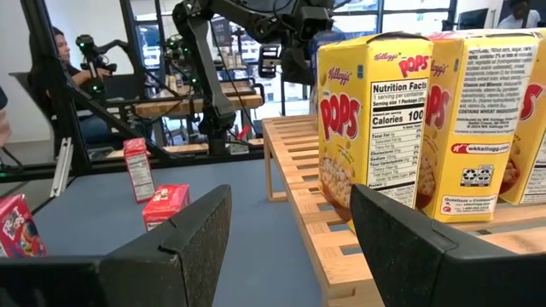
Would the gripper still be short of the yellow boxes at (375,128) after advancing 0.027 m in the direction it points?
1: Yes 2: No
1: Yes
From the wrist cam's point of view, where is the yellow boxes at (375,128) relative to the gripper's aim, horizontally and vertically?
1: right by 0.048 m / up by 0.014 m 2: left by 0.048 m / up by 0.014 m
1: right by 0.048 m / up by 0.014 m
